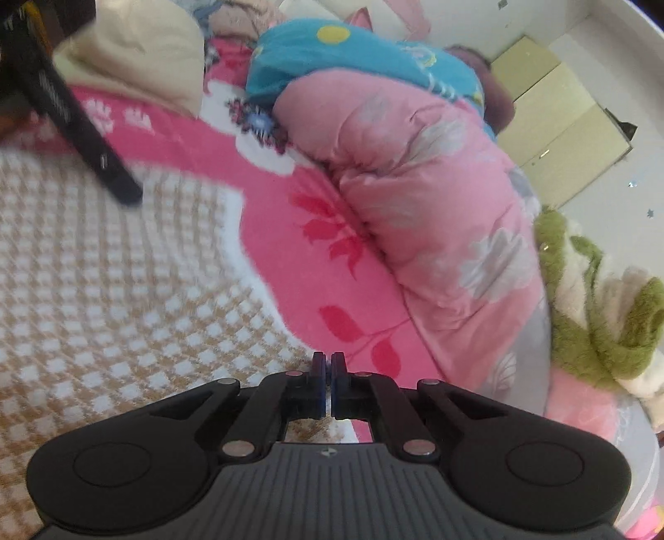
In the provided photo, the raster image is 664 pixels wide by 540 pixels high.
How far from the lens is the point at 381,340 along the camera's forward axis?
13.56 inches

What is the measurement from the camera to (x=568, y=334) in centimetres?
29.2

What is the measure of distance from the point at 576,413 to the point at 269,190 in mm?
473

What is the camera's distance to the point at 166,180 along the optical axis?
19.4 cm

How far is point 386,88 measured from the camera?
38.0 cm

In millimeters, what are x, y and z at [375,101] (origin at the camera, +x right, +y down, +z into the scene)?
(62, -254, 375)

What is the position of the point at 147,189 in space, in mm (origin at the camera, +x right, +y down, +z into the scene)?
(-126, -66, 182)

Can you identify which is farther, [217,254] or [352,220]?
[352,220]

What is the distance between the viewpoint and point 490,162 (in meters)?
0.358

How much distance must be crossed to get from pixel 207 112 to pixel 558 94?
1.926 metres

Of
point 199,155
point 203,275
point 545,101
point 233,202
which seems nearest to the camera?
point 203,275

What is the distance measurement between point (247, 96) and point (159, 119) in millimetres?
194

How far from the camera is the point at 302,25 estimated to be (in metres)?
0.409

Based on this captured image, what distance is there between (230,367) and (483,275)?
0.313m

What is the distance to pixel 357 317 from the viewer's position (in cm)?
33.9

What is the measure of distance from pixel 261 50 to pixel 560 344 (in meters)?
0.629

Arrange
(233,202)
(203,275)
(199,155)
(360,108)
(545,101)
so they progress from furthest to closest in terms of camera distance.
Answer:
(545,101), (360,108), (199,155), (233,202), (203,275)

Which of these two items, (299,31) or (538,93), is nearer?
(299,31)

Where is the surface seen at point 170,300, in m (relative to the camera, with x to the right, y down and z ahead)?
(-0.090, 0.008, 0.161)

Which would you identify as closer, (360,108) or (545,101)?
(360,108)

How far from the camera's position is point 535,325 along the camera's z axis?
31.7 centimetres

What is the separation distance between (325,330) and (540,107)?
191.8 centimetres

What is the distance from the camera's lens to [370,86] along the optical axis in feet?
1.238
